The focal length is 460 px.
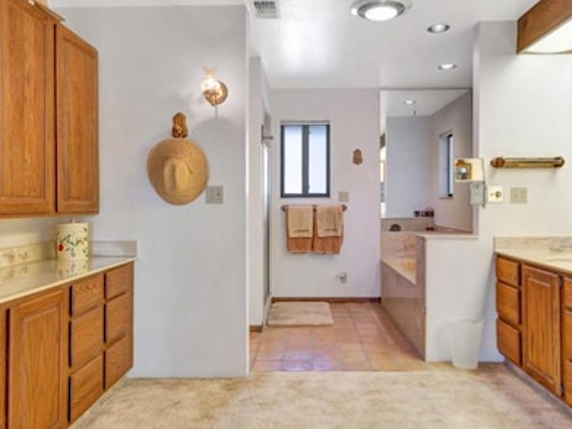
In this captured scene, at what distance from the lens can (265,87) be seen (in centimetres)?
466

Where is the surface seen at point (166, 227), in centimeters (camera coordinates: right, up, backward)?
(-76, -9, -298)

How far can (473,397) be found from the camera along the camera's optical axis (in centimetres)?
262

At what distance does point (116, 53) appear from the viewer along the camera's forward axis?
9.88 feet

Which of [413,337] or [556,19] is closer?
[556,19]

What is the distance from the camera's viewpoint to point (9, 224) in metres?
2.53

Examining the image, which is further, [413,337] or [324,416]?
[413,337]

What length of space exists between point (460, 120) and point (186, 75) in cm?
348

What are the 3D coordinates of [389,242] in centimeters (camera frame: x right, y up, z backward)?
(127, -34, -561)

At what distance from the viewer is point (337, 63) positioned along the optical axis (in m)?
4.19

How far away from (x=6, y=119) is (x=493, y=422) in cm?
270

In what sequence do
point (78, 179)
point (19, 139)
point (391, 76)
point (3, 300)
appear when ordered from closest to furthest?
point (3, 300) → point (19, 139) → point (78, 179) → point (391, 76)

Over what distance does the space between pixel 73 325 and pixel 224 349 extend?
1043 mm

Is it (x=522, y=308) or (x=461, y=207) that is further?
(x=461, y=207)

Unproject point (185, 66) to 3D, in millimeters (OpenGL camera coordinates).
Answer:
(-631, 928, -2996)

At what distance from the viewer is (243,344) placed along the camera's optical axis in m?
2.97

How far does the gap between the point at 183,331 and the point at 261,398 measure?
0.68 metres

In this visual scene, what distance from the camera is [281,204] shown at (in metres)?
5.20

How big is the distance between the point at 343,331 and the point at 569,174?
2.16 m

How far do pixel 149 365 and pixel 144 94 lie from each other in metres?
1.72

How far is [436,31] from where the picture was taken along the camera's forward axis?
3362mm

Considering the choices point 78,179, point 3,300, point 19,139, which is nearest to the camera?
point 3,300

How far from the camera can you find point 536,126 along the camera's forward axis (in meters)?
3.16
